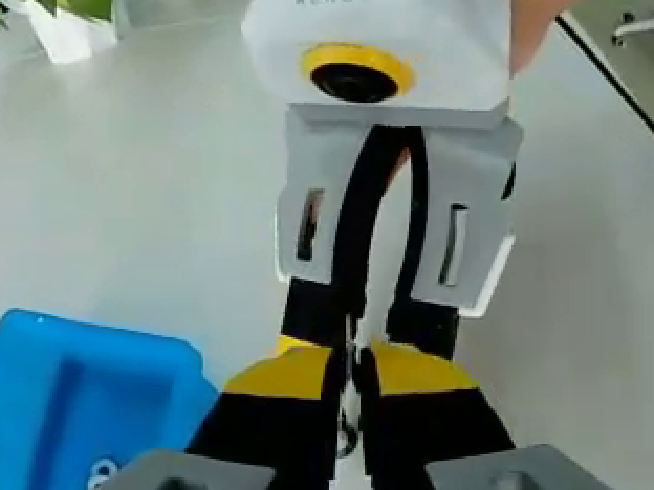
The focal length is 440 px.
Operator: Give me the depth of the blue container near 34,453.
A: 4.9 cm B: 36.3 cm C: 9.6 cm D: 18.6 cm
Robot: D
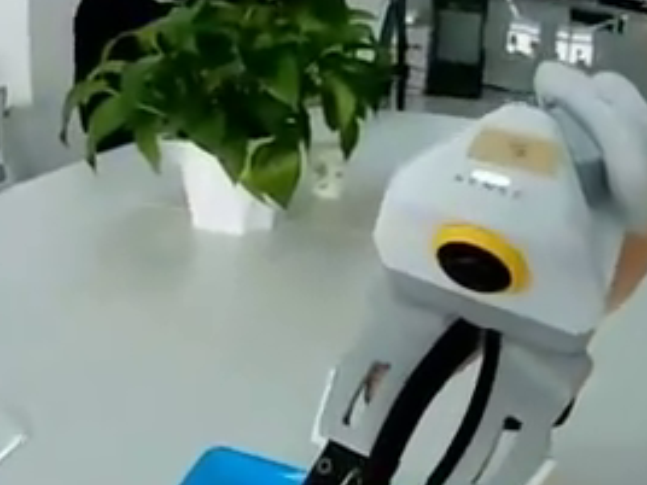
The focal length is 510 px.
Operator: Give me the depth of the spot at pixel 334,194.
A: 80.3 cm B: 133.4 cm C: 48.3 cm D: 29.1 cm
Robot: A
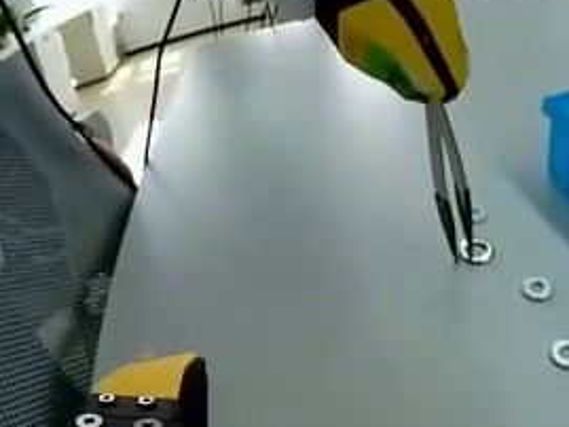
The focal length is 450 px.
Operator: Give me the depth of the spot at pixel 284,256.
A: 7.5 cm B: 25.9 cm C: 13.9 cm D: 4.0 cm
Robot: B
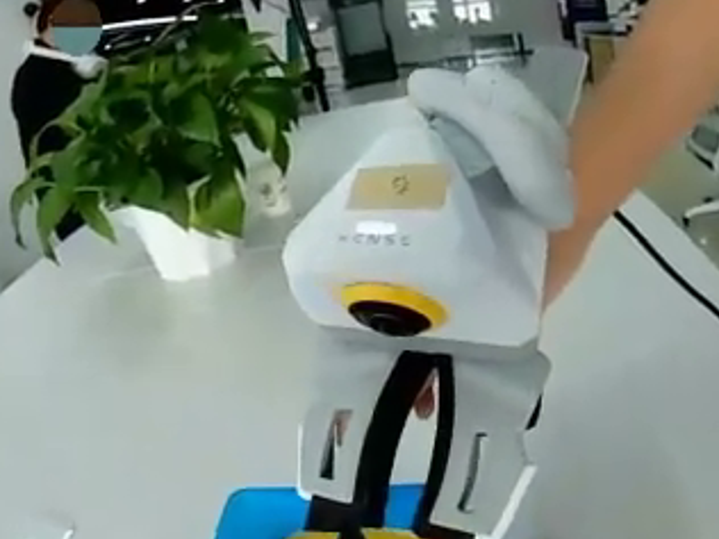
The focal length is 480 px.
Operator: Give me the depth of the potted plant near 167,146.
A: 29.9 cm B: 11.3 cm C: 18.4 cm D: 48.7 cm
Robot: D
